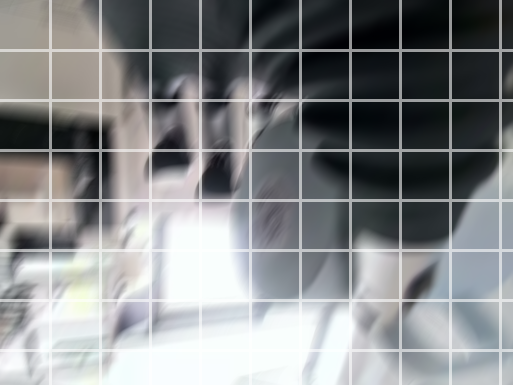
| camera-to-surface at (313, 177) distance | 0.083 metres |
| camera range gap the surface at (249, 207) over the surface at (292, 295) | 0.028 metres |
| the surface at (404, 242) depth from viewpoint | 0.066 metres |
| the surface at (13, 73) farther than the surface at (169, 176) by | 0.897 metres |
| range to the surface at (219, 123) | 0.127 metres |
